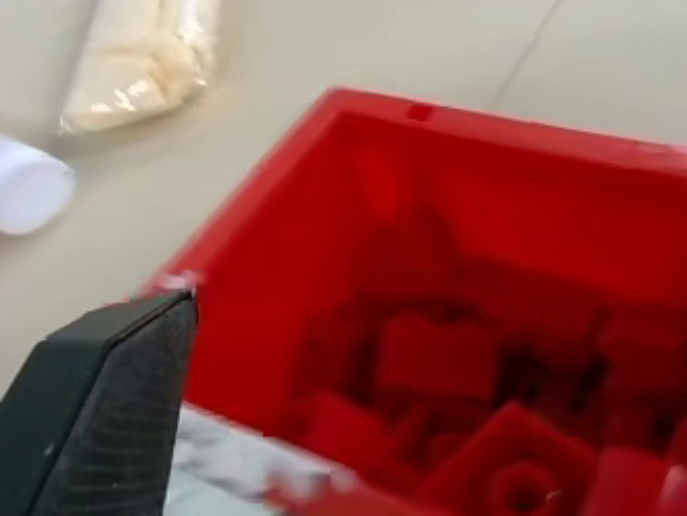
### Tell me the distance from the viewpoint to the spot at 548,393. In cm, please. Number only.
22.7

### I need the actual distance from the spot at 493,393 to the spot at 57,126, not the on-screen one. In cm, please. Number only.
32.0

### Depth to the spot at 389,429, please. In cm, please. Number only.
22.2

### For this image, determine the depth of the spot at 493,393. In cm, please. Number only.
23.1

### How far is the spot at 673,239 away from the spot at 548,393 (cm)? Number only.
5.5

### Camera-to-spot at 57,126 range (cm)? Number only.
45.8

